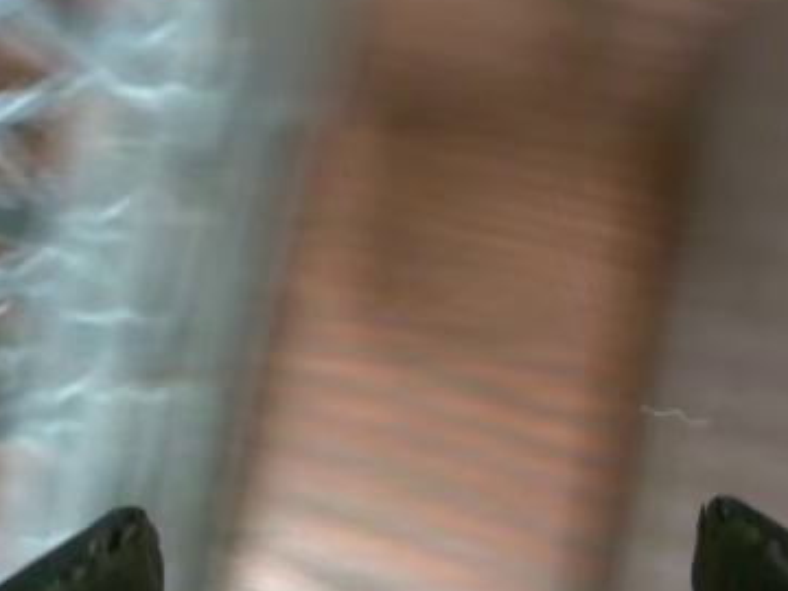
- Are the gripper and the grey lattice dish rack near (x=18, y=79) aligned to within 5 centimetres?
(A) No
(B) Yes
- A
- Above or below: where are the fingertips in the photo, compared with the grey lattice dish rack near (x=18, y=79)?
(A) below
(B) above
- A
